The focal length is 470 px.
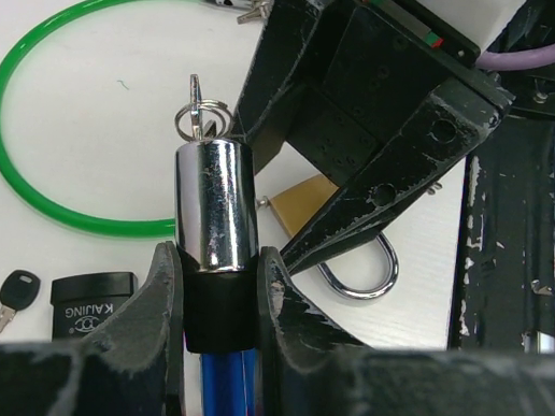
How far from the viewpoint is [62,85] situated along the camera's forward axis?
421 mm

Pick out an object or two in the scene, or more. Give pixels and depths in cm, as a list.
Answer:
- black block (93,298): 29.6 cm

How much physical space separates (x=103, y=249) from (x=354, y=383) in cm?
33.9

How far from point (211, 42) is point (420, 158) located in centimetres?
34.0

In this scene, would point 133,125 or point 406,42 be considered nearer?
point 406,42

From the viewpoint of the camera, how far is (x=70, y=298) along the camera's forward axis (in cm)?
29.5

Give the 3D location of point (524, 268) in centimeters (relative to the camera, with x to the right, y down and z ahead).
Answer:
(17.2, 4.2, 34.5)

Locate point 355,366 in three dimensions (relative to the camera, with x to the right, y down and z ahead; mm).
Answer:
(6, 11, 35)

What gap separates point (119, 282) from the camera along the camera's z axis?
0.994ft

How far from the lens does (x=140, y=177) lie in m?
0.374

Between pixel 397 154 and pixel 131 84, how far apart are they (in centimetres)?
32.6

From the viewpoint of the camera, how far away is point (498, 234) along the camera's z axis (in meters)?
0.358

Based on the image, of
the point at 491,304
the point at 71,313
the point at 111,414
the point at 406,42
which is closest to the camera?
the point at 111,414

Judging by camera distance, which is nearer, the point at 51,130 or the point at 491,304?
the point at 491,304

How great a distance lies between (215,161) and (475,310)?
261mm

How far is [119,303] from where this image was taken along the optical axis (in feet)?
0.978

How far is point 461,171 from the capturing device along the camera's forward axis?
38.5 centimetres

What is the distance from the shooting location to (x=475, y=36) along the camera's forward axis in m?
0.156
